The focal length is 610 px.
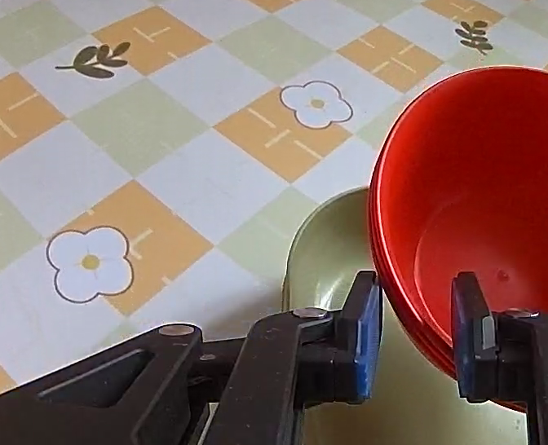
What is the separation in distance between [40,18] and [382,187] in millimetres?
306

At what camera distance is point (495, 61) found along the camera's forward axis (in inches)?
16.41

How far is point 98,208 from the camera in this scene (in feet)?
0.953

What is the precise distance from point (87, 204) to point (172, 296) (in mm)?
65

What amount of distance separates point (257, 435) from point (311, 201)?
24.5 cm

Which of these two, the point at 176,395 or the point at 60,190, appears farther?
the point at 60,190

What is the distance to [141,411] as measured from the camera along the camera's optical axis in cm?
7.8

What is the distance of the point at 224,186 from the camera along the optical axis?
310mm

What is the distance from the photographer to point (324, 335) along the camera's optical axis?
110 mm

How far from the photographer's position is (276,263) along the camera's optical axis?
28.7 cm

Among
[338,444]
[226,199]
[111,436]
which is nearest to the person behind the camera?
[111,436]

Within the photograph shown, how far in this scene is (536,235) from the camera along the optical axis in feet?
0.655

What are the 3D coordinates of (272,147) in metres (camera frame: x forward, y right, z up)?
(0.332, -0.001, 0.041)

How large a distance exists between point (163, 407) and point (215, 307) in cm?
18.6

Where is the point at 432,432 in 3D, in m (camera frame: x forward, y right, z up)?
(0.226, 0.059, -0.084)

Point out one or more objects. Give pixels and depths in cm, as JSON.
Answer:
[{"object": "desk", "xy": [17, 94], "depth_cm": 32.6}, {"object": "pale green dish", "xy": [327, 251], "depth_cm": 24.3}]

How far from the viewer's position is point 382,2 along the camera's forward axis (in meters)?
0.448

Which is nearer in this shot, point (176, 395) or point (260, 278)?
point (176, 395)
